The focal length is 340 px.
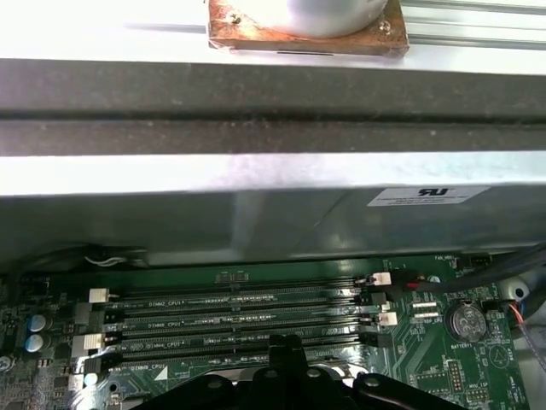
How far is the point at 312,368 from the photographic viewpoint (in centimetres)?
10.8

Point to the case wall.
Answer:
(257, 206)

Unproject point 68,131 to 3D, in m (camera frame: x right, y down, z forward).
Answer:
(-0.026, -0.010, 0.043)

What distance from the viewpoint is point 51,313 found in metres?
0.168

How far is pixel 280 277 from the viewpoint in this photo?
0.188m

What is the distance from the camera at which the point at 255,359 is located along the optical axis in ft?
0.571

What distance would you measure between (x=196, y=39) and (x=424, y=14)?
193mm

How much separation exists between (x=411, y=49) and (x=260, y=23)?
0.409 feet

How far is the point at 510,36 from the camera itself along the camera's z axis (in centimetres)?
29.0

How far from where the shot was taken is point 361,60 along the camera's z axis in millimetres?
263

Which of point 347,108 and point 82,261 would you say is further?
point 82,261

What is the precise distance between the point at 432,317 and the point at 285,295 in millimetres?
87

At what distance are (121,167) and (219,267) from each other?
148 millimetres

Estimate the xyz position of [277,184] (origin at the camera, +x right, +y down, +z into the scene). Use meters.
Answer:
(0.001, -0.003, 0.045)

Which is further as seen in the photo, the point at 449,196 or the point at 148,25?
the point at 148,25

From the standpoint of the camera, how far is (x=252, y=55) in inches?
9.83

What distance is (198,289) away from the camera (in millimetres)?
181

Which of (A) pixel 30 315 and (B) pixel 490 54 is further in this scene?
(B) pixel 490 54
